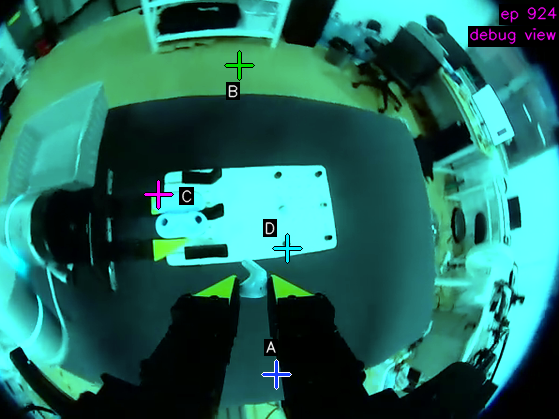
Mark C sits 0.297 meters from the camera.
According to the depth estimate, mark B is 1.274 meters from the camera.
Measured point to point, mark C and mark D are 0.243 meters apart.
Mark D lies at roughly 0.332 meters from the camera.
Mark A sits 0.286 meters from the camera.
